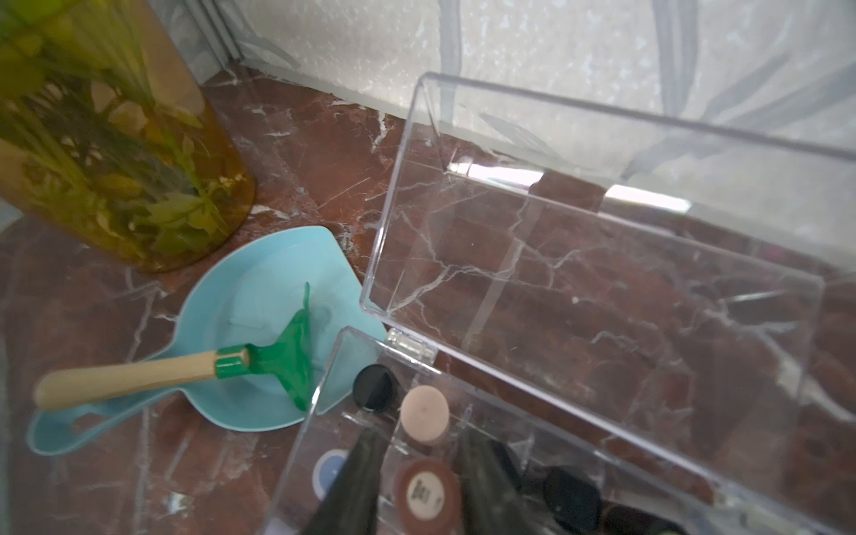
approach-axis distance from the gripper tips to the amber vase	17 cm
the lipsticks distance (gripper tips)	2 cm
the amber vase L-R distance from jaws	22 cm left
